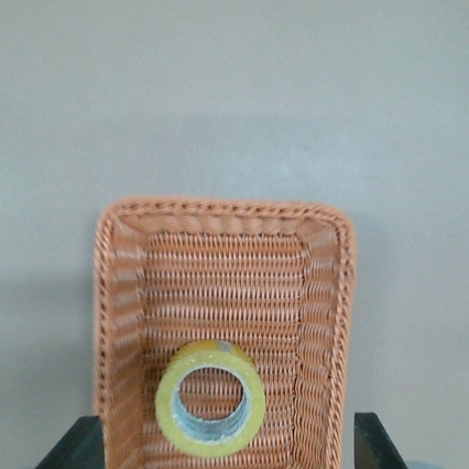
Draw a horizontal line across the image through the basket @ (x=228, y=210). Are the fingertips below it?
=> Yes.
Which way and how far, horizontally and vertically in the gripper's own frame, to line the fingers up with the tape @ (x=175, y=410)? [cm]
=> 7.0 cm to the left, 11.8 cm down.
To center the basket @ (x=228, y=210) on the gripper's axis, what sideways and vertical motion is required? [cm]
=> 1.4 cm to the left, 8.3 cm up.
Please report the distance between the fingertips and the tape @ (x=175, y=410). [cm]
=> 29.4 cm.
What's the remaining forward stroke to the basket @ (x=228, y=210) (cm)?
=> 25.4 cm.
